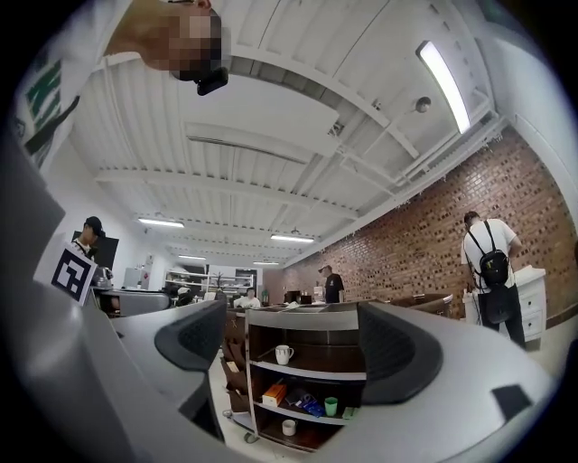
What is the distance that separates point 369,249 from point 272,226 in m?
2.54

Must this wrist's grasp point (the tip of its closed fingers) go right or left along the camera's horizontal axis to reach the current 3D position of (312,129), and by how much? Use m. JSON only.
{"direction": "right", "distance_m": 0.225}

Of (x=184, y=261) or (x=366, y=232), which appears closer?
(x=366, y=232)

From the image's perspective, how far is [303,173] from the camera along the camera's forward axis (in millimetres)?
2114

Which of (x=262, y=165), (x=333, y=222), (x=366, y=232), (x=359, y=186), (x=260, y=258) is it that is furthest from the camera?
(x=260, y=258)

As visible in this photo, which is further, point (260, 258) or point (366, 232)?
point (260, 258)

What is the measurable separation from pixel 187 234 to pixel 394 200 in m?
5.75

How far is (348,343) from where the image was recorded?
2.450ft

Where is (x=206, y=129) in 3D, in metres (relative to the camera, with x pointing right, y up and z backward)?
(-0.850, 1.028, -1.054)

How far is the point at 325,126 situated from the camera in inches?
44.16

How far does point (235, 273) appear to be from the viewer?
14.901ft

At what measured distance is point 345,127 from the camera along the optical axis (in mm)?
1408

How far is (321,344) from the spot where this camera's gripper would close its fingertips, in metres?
1.07

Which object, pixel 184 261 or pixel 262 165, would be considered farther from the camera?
pixel 184 261

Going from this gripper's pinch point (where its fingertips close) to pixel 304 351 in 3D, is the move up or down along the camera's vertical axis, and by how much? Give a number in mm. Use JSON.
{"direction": "down", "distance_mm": 751}

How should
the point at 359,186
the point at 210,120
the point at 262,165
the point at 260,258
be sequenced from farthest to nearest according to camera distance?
the point at 260,258 → the point at 359,186 → the point at 262,165 → the point at 210,120

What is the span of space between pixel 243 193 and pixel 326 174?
4.675 feet

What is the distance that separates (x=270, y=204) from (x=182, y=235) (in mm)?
3480

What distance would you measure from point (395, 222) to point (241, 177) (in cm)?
293.8

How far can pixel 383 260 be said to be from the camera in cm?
240.6

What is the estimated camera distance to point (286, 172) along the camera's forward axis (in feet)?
6.77

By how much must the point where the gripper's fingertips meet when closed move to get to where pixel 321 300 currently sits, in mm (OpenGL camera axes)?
(943, -2083, -3820)

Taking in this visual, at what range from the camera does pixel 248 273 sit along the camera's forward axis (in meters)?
4.72

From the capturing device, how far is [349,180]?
7.358 ft

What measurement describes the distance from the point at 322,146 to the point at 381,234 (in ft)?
7.20

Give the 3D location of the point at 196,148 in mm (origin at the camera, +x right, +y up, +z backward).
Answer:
(-1314, 1157, -1505)

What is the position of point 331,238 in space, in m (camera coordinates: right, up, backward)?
(1.234, -0.194, -4.006)
